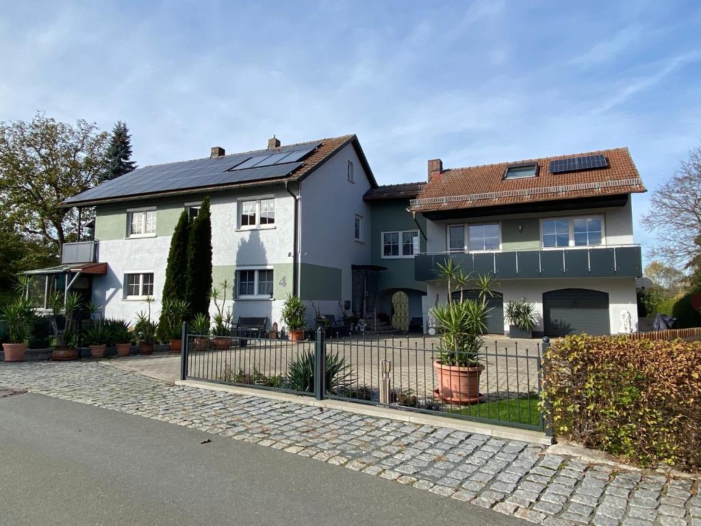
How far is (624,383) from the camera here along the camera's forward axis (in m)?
4.73

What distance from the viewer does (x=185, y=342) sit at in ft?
30.1

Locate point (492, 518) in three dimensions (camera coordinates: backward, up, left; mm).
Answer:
(-3635, -2015, -1119)

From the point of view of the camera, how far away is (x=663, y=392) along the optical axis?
4.46 metres

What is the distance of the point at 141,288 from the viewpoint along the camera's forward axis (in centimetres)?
2242

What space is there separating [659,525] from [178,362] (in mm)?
11571

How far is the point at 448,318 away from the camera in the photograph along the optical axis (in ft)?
23.5

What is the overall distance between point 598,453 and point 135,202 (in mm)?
23101

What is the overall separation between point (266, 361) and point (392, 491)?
9273mm

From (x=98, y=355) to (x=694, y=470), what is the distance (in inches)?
557

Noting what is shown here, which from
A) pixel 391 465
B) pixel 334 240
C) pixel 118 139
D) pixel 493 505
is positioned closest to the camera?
pixel 493 505

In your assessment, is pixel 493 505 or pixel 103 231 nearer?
pixel 493 505

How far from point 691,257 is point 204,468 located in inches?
1264

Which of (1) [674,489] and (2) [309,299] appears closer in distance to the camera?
(1) [674,489]

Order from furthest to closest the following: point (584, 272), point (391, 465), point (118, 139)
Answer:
point (118, 139) → point (584, 272) → point (391, 465)

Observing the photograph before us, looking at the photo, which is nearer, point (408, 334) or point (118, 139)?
point (408, 334)

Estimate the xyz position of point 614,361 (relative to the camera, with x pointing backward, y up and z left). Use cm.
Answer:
(-486, -104, -278)

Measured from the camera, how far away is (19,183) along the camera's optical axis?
31828 millimetres

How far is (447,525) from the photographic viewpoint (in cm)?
352

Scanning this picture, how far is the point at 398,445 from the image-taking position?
5391 mm

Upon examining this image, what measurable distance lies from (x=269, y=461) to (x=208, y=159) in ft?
79.9

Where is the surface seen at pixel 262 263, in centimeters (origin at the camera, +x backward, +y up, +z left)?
(-1988, -1, 379)

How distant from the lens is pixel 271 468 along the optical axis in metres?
4.66
